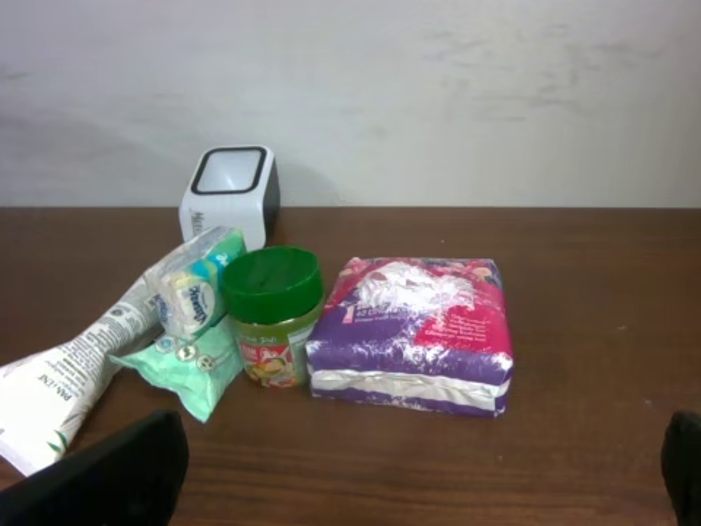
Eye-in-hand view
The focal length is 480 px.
To crop this photo so the green lid stays in but the tube is cut off, which side should I trim from, right or left?

left

Suppose the green lid is to be moved into the tube's column of the photo. Is the needed shift toward the right?

no

Which side of the photo, top or bottom, should a crop start from so that the green lid disappears before the tube?

top

